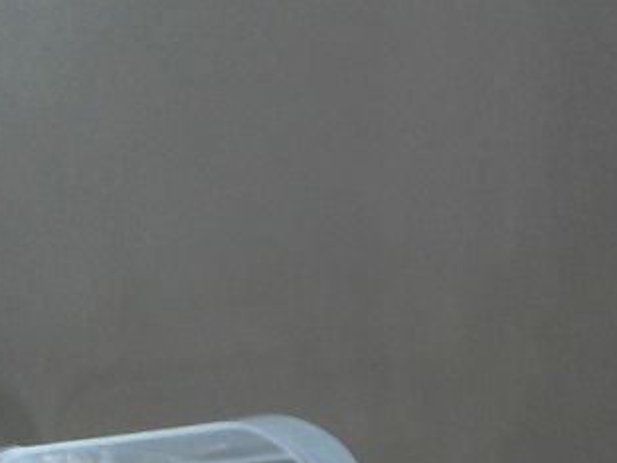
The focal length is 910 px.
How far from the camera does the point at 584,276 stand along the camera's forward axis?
164 mm

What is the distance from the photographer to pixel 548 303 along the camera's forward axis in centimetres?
16.8

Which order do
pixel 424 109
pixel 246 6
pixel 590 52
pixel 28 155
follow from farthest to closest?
pixel 28 155 → pixel 246 6 → pixel 424 109 → pixel 590 52

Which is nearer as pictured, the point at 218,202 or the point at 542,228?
the point at 542,228

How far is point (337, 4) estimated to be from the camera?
7.70 inches

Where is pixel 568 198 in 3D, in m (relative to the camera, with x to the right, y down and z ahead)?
(0.048, -0.006, 0.166)

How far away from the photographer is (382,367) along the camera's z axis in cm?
18.9

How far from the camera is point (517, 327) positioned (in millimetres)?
172

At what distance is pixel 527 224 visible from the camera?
171mm

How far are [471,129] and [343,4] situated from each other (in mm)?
42

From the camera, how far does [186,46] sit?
0.22 meters

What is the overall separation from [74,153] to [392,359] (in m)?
0.11

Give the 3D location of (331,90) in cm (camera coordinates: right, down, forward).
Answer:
(0.5, -3.1, 19.7)

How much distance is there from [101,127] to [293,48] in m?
0.06

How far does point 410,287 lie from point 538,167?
36 millimetres

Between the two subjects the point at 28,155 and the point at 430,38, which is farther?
the point at 28,155

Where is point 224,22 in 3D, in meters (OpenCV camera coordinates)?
(-0.020, -0.049, 0.214)

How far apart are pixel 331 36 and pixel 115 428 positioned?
0.11m

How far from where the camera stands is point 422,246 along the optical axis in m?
0.18

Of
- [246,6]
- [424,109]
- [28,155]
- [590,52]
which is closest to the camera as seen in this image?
[590,52]

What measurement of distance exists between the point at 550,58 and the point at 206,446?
0.12 m

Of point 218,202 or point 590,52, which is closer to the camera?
point 590,52

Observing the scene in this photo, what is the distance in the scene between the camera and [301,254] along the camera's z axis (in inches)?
7.94
